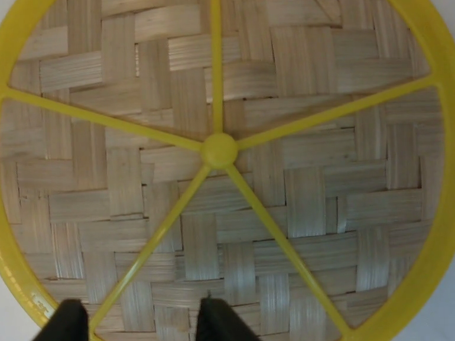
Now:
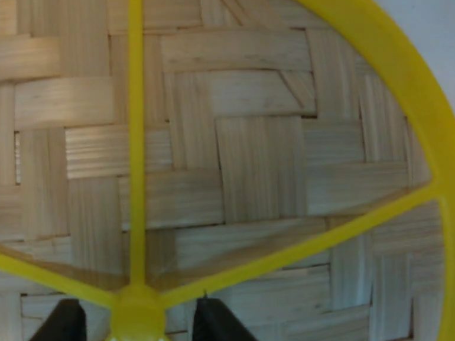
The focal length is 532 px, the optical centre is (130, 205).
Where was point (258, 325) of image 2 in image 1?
[302, 168]
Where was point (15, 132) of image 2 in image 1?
[135, 44]
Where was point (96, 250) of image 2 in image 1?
[189, 116]
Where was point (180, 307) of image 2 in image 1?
[247, 153]
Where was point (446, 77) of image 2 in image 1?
[441, 4]
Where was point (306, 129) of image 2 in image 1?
[334, 35]
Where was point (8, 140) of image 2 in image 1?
[131, 49]
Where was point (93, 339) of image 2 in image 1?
[186, 177]
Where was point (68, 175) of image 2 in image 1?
[170, 68]
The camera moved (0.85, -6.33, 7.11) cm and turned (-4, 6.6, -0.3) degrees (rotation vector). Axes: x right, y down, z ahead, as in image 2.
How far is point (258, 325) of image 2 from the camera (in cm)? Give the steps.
Match in image 1: (302, 168)
Lens distortion: small
With the camera's turn undone = (302, 168) rotated by (4, -6.6, 0.3) degrees = (238, 133)
Shift in y = 133 - 325 = -192 px
Pixels from centre = 133 - 205 = -72 px
Depth = (focal length × move down - pixels from centre × move ahead) / shift = (532 × (-6.33) - (-72) × 7.11) / (-192) = (-3367.56 - (-511.92)) / (-192) = -2855.64 / (-192) = 14.9 cm
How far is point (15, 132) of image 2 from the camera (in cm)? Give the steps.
Match in image 1: (135, 44)
Lens distortion: small
With the camera's turn undone = (135, 44) rotated by (4, -6.6, 0.3) degrees = (74, 1)
Shift in y = 1 - 132 = -131 px
Pixels from centre = 1 - 205 = -204 px
Depth = (focal length × move down - pixels from centre × move ahead) / shift = (532 × (-6.33) - (-204) × 7.11) / (-131) = (-3367.56 - (-1450.44)) / (-131) = -1917.12 / (-131) = 14.6 cm
